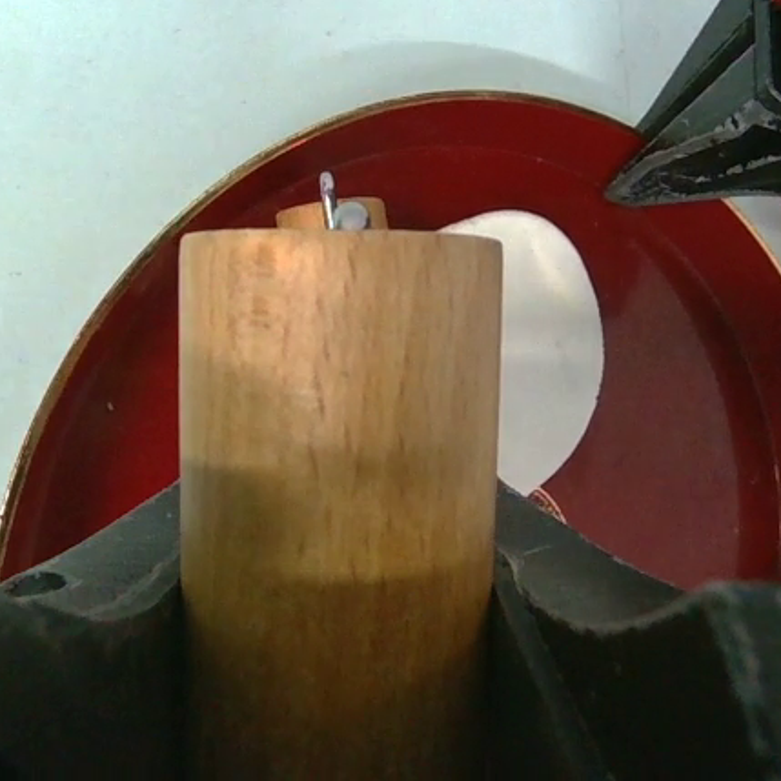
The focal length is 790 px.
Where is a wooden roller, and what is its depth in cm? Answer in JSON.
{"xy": [337, 363], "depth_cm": 7.6}
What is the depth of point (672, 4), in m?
0.292
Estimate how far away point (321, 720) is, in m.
0.077
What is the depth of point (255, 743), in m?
0.079
